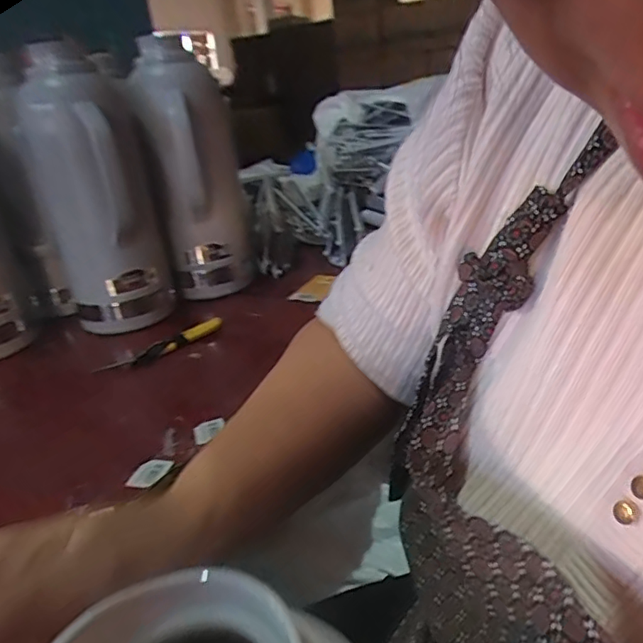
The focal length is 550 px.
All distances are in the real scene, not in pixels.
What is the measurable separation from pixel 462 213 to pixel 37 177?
665mm

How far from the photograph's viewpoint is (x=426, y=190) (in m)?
0.259

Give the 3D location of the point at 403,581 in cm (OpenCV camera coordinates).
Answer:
(6.7, 21.4, 45.1)

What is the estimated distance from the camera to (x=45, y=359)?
688mm

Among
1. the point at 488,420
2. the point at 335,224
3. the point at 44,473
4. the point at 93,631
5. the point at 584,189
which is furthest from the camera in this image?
the point at 335,224

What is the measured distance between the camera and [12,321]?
72.2 cm

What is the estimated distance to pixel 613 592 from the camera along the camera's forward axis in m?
0.185

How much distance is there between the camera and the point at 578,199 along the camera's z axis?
0.644 feet

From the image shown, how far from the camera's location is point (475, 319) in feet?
0.822

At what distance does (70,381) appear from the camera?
0.629 m

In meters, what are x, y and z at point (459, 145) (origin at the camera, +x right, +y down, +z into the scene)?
(0.061, -0.077, 0.241)

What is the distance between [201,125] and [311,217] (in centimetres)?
33.2

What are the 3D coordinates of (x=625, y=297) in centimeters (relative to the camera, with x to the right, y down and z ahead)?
(10.5, -0.8, 18.9)

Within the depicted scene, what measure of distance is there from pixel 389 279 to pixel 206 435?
26.4 centimetres

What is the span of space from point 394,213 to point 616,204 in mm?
136

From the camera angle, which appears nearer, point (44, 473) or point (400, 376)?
point (400, 376)

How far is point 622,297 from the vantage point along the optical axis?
18.9cm

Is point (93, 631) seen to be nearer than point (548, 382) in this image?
Yes

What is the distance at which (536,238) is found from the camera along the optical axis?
0.703ft

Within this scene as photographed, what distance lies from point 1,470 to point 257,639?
1.372ft

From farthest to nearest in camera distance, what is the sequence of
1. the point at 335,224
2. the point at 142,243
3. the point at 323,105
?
the point at 323,105 > the point at 335,224 > the point at 142,243

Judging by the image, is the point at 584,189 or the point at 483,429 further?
the point at 483,429

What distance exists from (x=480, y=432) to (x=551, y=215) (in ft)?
0.324
